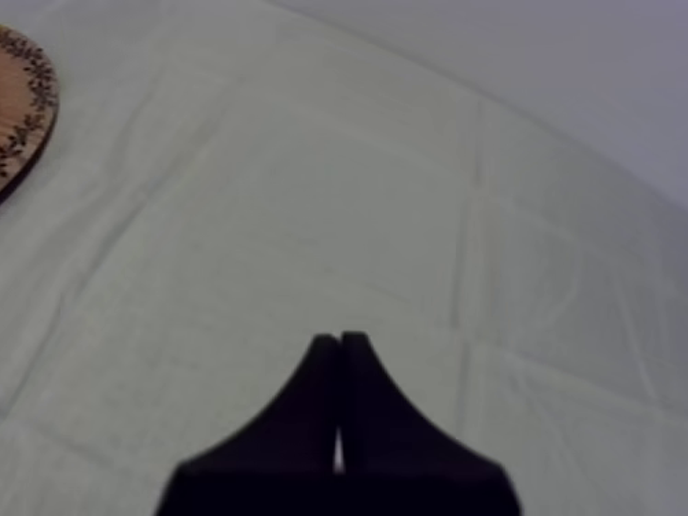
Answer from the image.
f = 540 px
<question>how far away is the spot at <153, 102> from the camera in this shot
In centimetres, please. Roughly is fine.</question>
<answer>About 43 centimetres.</answer>
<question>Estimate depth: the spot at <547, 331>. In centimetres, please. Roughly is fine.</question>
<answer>Approximately 37 centimetres.</answer>
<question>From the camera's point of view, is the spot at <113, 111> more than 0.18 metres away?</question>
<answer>yep</answer>
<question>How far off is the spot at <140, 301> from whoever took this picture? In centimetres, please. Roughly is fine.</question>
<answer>Around 30 centimetres.</answer>
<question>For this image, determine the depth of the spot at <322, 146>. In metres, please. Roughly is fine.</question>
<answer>0.44 metres from the camera.</answer>
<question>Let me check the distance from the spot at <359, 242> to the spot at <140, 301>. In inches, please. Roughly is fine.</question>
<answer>About 6 inches apart.</answer>
